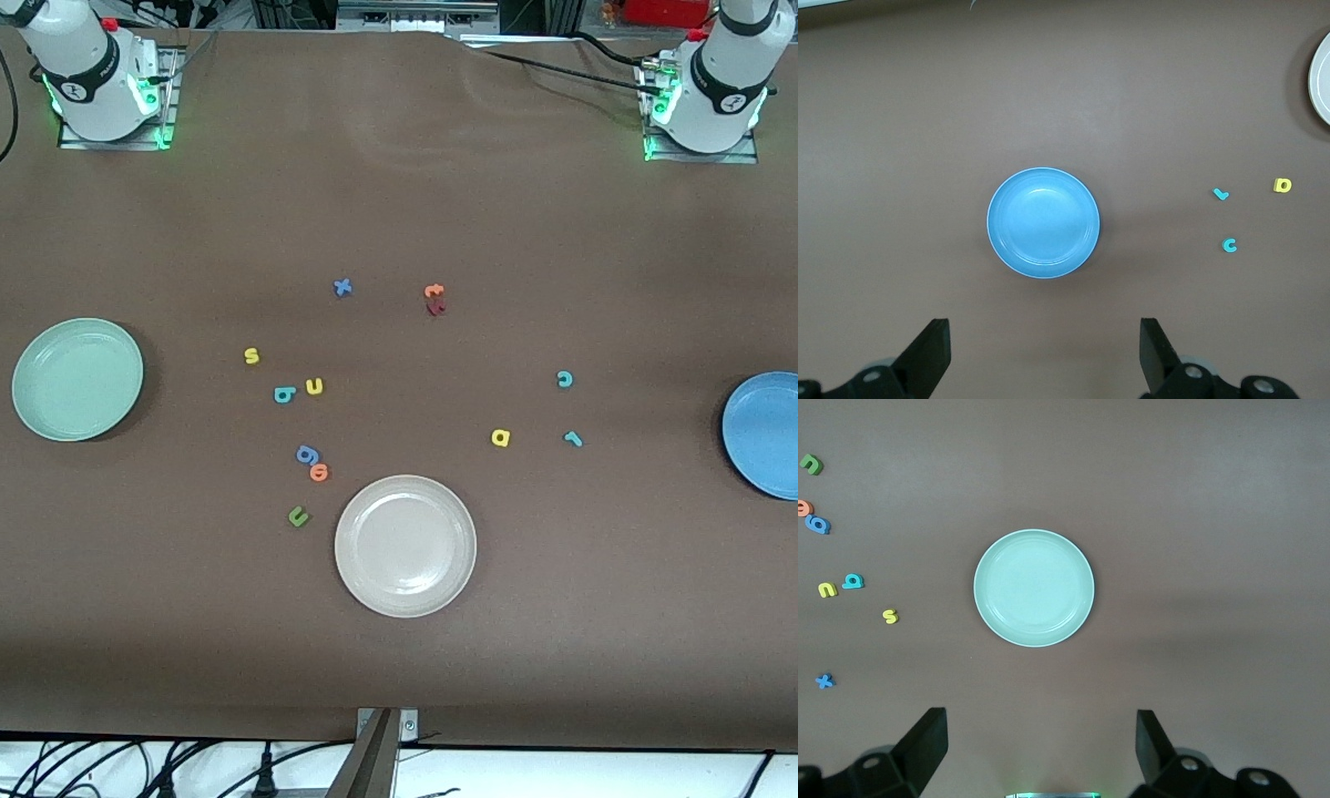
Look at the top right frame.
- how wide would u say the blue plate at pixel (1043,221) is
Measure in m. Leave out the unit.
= 0.199
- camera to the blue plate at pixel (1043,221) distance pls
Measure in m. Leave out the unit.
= 0.580
